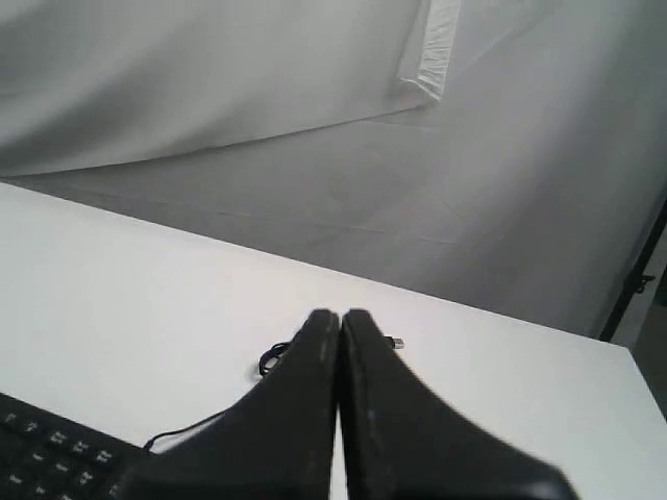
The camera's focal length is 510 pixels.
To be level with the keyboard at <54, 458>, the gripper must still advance 7 in.
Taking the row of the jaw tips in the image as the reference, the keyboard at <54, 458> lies below it.
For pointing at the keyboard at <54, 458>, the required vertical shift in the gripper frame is down.
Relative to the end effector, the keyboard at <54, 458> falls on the left.
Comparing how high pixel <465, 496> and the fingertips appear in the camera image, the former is lower.
